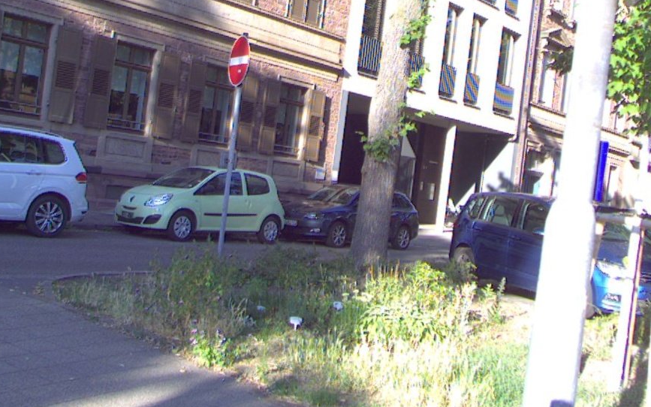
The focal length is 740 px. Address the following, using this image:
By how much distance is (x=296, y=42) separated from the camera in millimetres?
20875

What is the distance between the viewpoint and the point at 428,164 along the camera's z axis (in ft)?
101

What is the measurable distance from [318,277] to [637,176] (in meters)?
37.3

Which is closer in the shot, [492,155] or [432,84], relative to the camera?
[432,84]

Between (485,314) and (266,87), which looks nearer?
(485,314)

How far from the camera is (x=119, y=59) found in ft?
57.8

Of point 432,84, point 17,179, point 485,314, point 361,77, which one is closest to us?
point 485,314

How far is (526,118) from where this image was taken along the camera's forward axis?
31.0 metres

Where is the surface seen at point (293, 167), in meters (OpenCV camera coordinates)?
(-0.93, -1.02, 21.38)

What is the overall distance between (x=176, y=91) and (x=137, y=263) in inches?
321

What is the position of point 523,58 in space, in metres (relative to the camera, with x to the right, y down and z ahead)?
(8.09, -5.72, 30.44)

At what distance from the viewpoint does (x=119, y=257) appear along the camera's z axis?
10.8 metres

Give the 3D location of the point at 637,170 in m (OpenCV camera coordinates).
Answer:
(17.20, -1.80, 41.62)

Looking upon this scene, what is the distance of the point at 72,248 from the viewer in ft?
35.9

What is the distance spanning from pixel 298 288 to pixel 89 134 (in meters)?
10.6

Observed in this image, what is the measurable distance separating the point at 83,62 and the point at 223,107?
4.76m

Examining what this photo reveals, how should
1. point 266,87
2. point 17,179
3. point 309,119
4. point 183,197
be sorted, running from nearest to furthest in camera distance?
1. point 17,179
2. point 183,197
3. point 266,87
4. point 309,119

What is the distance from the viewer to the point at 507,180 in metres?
30.8

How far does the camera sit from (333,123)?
73.5ft

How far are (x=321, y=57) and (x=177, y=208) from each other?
30.9ft

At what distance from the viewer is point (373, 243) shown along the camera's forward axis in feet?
33.7

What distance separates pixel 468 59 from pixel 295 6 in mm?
9164

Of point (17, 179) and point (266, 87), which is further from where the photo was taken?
point (266, 87)
